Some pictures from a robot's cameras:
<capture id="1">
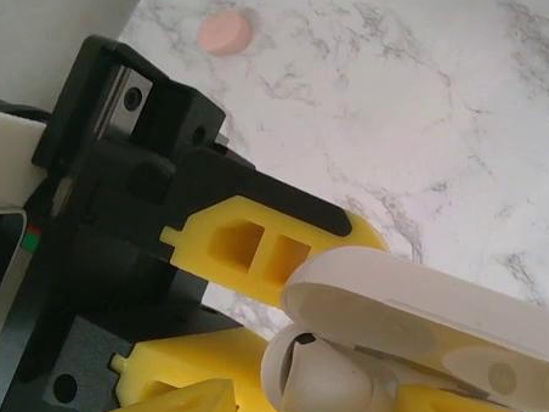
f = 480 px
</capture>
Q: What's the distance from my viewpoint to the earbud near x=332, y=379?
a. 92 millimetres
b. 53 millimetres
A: a
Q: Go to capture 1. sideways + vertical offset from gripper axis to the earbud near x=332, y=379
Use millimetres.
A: Right 2 millimetres; up 4 millimetres.
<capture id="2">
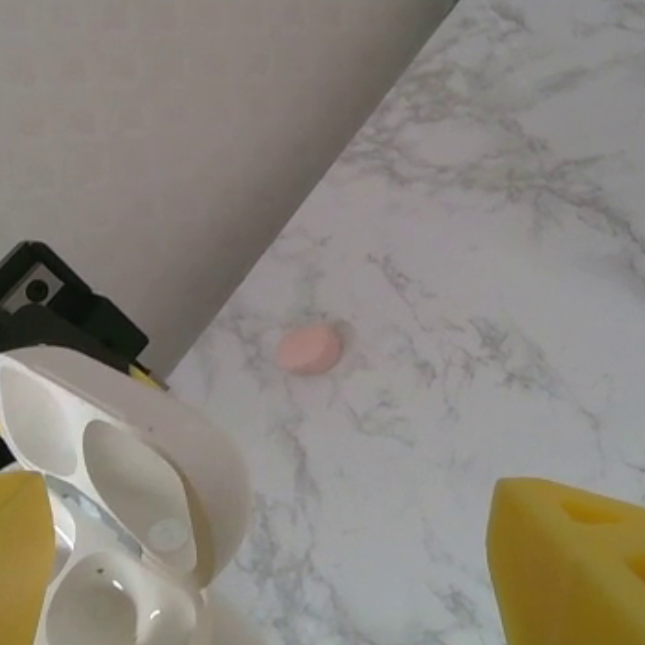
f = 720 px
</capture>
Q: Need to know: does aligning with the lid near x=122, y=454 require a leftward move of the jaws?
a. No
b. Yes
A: b
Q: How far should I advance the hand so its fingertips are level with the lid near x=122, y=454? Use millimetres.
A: 18 millimetres.
